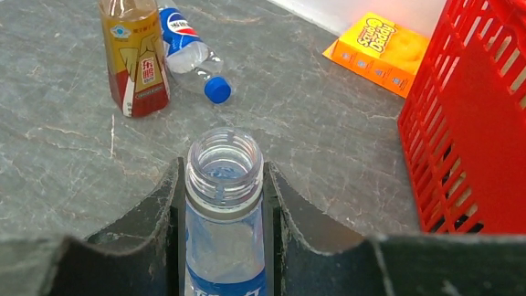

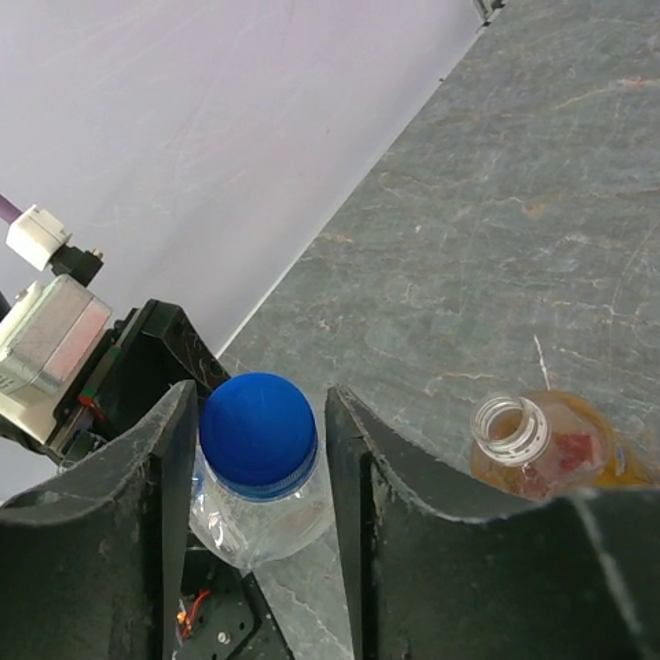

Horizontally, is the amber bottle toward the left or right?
Right.
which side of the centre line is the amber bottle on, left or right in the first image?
Left.
